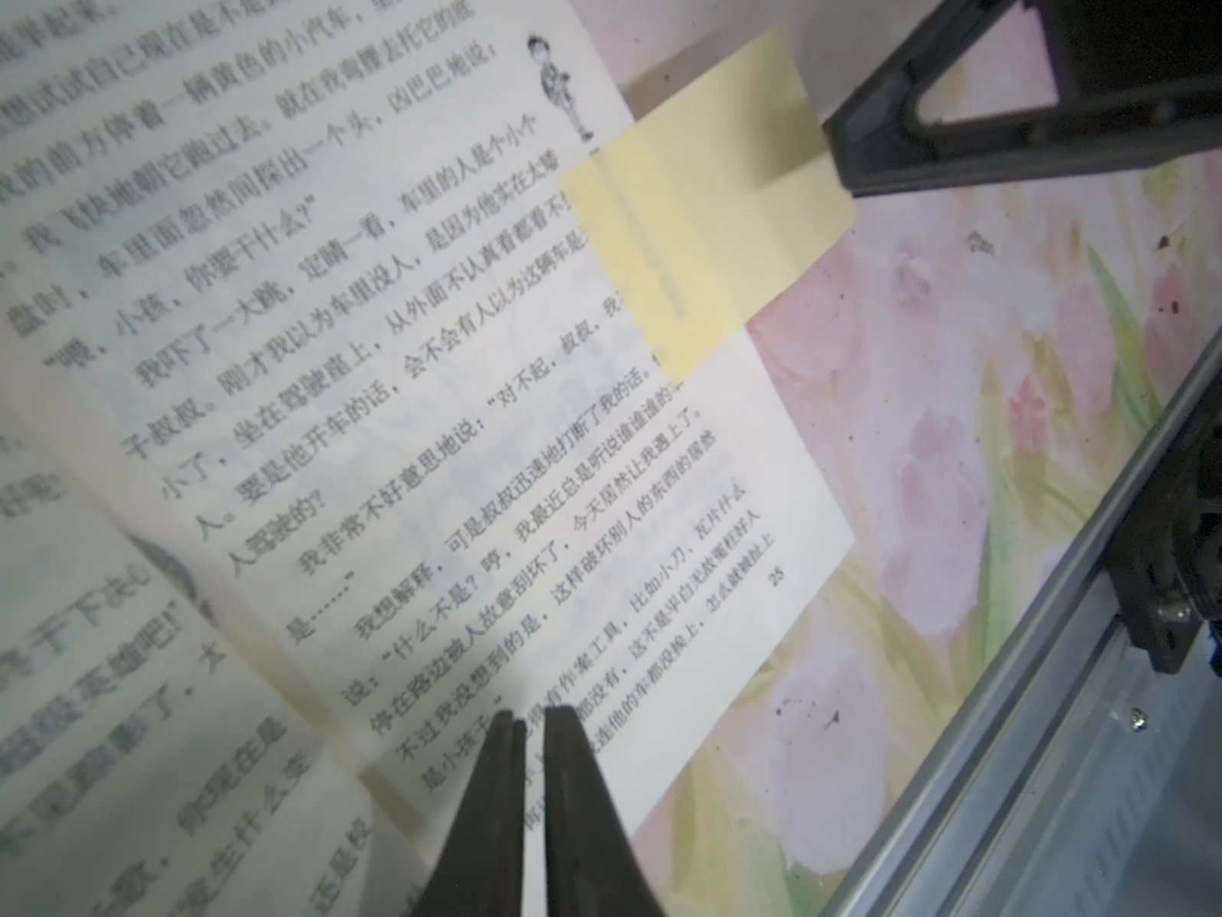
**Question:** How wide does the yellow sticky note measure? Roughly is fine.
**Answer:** That'd be about 5 centimeters.

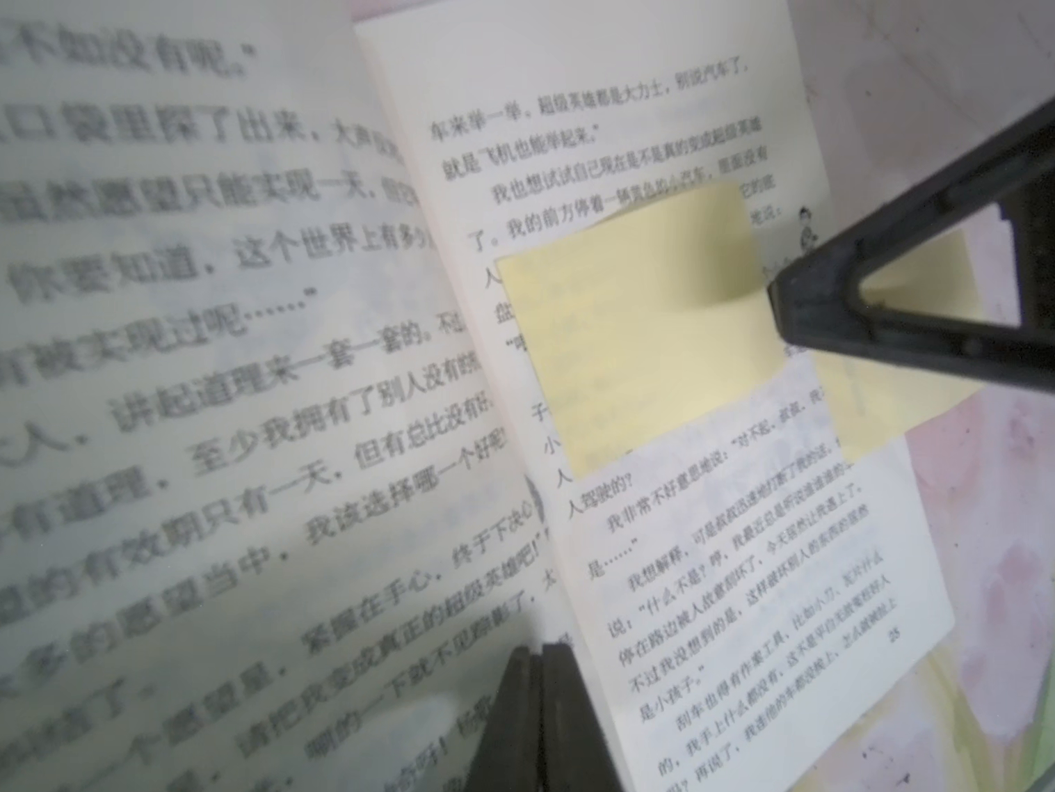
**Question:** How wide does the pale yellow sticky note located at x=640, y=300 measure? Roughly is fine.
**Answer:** That'd be about 5 centimeters.

